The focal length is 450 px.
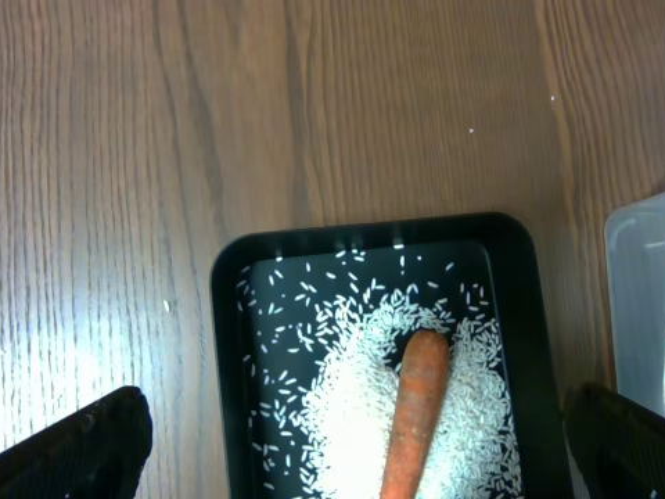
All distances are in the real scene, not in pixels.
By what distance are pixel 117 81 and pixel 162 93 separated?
28mm

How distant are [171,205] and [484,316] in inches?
8.32

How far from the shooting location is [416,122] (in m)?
0.308

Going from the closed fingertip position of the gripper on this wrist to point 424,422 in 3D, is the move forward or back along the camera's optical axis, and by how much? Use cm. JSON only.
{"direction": "forward", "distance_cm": 16.0}

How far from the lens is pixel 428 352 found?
0.261 metres

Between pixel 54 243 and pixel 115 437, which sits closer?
pixel 115 437

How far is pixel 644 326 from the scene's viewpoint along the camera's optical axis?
11.02 inches

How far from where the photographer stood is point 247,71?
0.298 meters

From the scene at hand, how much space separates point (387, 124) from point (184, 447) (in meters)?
0.238

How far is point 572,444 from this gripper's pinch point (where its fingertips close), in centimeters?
4.6

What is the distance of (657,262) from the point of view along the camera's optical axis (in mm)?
268

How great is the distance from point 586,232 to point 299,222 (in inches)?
8.07

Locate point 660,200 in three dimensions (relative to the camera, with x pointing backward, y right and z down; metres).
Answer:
(-0.267, 0.203, -0.031)

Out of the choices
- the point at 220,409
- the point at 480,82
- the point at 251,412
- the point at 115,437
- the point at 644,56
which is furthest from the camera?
the point at 644,56

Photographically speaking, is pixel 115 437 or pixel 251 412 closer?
pixel 115 437

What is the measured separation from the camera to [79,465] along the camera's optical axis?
0.078 metres

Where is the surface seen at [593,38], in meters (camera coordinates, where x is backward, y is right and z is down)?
(-0.337, 0.203, -0.165)

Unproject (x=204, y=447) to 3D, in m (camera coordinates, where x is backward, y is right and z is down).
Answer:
(-0.264, -0.074, 0.115)

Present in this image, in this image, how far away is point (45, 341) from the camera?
26.2cm

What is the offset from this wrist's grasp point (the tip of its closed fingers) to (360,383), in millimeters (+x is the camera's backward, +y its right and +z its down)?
(-182, 14, 48)

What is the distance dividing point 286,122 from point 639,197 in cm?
26.5

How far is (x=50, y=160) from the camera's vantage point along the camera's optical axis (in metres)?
0.275

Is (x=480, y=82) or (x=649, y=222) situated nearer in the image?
(x=649, y=222)

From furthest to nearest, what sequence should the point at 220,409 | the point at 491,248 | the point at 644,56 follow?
the point at 644,56, the point at 491,248, the point at 220,409

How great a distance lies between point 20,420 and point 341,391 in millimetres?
179

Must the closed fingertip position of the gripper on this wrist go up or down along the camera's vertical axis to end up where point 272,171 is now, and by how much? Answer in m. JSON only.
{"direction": "up", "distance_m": 0.084}

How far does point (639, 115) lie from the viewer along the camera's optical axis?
1.093 feet
